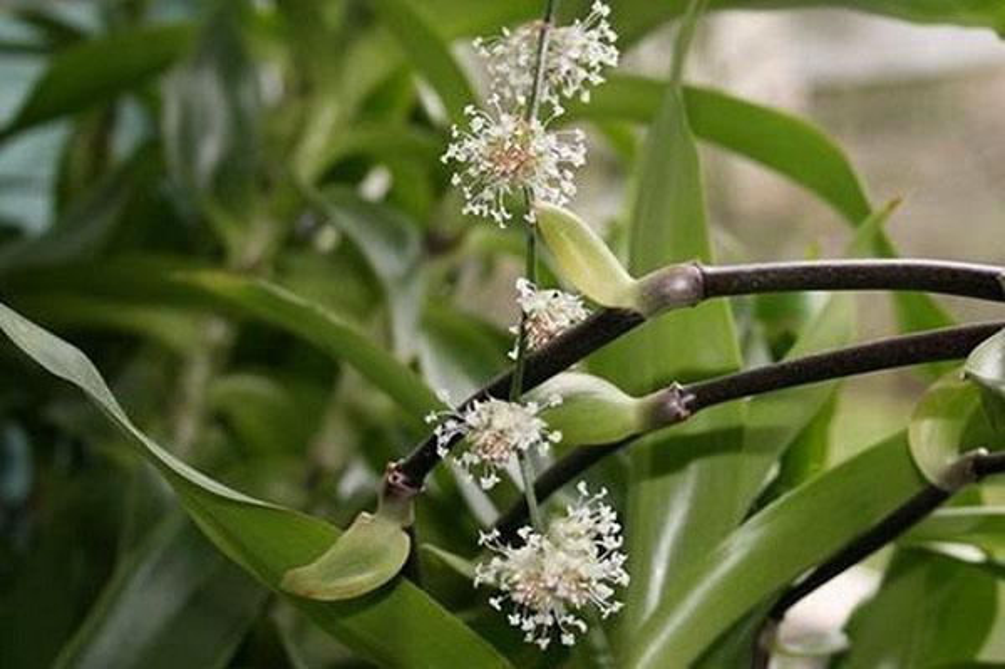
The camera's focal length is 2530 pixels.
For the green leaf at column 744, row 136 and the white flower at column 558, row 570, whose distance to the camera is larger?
I'd go with the green leaf.
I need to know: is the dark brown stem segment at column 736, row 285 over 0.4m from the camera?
Yes.
